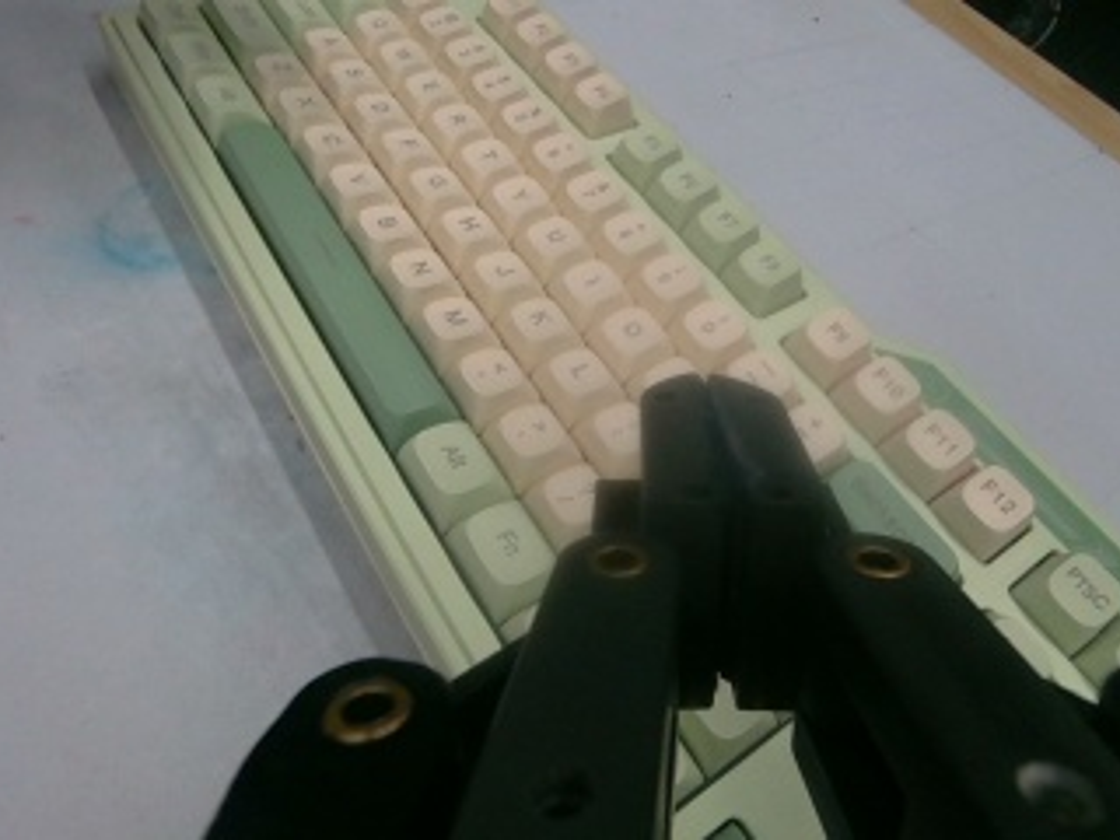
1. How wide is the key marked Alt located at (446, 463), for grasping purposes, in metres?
It's about 0.016 metres across.
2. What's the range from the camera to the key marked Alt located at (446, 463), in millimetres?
Approximately 165 millimetres.
